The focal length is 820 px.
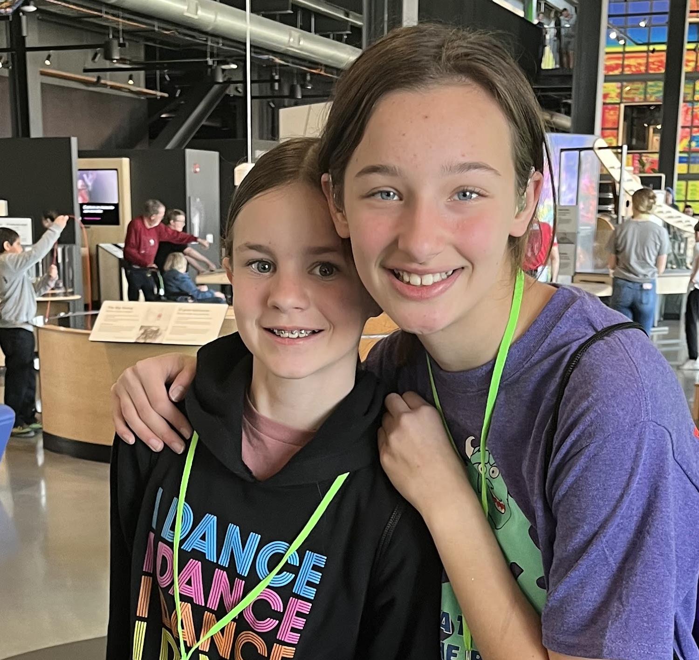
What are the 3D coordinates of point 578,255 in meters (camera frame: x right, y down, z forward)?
(2.74, -0.90, 9.88)

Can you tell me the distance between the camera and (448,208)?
40.6 inches

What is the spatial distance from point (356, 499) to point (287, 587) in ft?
0.53

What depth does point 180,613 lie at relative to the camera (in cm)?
123

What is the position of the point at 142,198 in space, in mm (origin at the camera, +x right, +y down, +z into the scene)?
(-3485, -2224, 13906)

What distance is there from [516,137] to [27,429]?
240 inches

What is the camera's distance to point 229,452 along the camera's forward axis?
1.24 metres

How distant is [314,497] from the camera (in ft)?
4.01

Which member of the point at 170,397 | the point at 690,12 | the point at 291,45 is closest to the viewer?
the point at 170,397

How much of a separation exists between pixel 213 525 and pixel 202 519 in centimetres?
2

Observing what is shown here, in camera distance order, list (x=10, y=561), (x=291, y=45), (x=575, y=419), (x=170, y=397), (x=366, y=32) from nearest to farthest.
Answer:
(x=575, y=419), (x=170, y=397), (x=10, y=561), (x=366, y=32), (x=291, y=45)

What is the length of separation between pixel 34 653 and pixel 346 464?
1063 millimetres

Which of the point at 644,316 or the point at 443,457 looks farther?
the point at 644,316

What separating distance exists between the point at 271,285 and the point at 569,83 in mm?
19135

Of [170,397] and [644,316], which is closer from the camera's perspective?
[170,397]

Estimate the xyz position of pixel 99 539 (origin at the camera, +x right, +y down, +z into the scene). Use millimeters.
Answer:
(-1352, 1132, 4449)

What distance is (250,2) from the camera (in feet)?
42.3

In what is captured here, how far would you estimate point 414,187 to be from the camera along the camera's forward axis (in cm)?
102

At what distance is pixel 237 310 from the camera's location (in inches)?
48.4

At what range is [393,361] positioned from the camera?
1438mm

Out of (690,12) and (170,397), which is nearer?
(170,397)

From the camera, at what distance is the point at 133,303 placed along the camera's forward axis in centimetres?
541

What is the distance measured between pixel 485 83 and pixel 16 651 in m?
3.18
